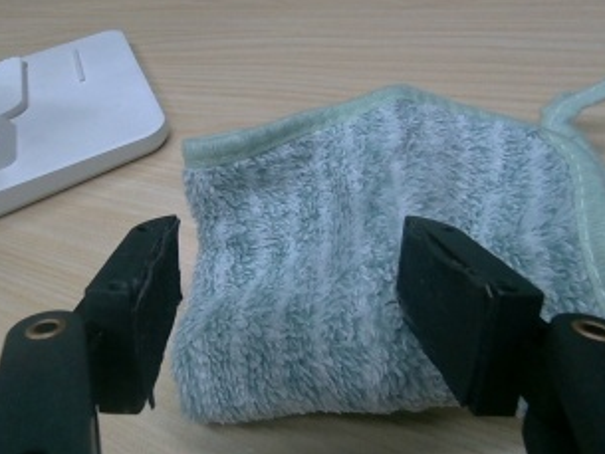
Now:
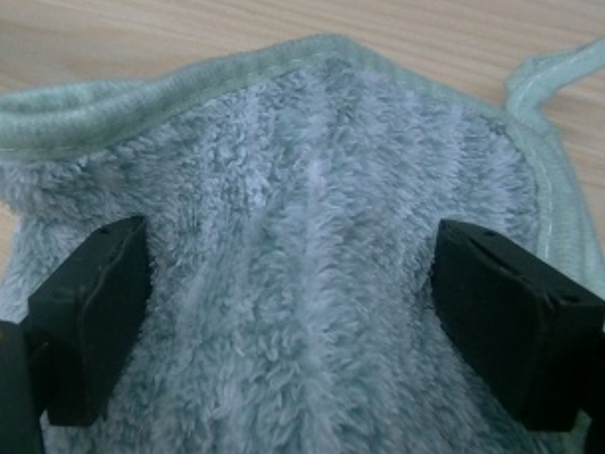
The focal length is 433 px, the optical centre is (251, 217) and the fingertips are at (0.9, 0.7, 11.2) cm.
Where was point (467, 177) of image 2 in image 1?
[509, 167]
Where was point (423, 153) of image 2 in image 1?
[473, 156]
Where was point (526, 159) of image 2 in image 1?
[557, 151]
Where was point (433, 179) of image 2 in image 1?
[483, 173]
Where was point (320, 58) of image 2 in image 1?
[391, 99]
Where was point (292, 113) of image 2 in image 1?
[376, 135]
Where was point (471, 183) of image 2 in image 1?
[513, 170]
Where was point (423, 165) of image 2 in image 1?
[474, 164]
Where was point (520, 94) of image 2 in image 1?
[552, 114]
